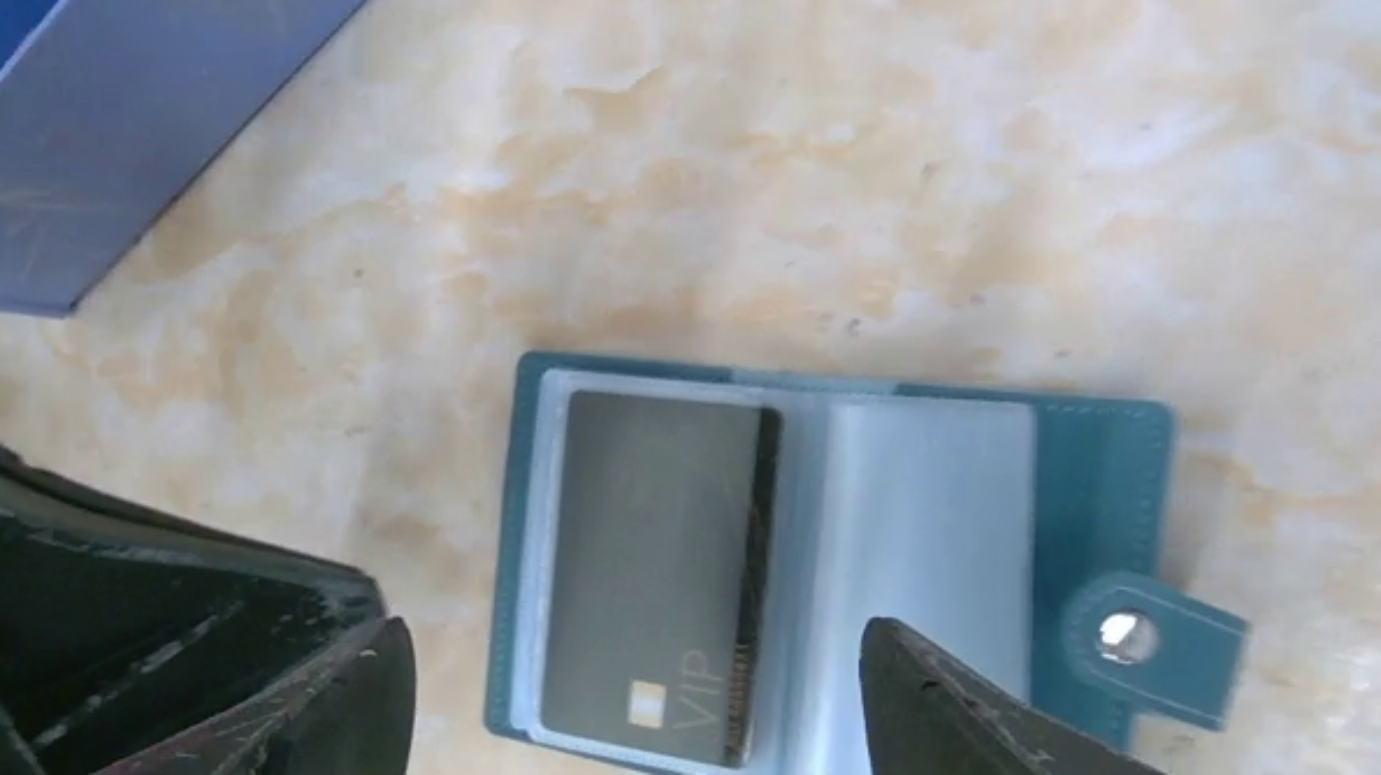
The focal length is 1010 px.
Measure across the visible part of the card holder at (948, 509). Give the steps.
Real size ≈ 17.4 cm
Opposite edges: (498, 575), (1241, 637)
Size in pixels = sqrt((1241 - 498)^2 + (637 - 575)^2) = 746 px
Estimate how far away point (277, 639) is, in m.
0.225
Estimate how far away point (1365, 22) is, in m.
0.199
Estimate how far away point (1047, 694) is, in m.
0.193
